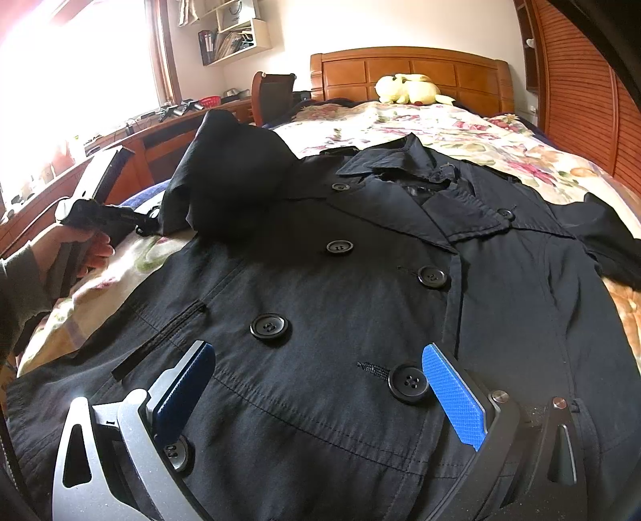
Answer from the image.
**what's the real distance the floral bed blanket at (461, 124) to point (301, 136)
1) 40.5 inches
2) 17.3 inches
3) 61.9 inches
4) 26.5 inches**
4

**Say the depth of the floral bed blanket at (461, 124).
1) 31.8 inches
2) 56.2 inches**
1

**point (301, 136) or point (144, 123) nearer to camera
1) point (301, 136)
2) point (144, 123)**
1

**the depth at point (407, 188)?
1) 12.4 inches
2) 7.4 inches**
1

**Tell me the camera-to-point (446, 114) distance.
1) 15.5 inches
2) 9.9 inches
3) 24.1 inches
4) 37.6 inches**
4

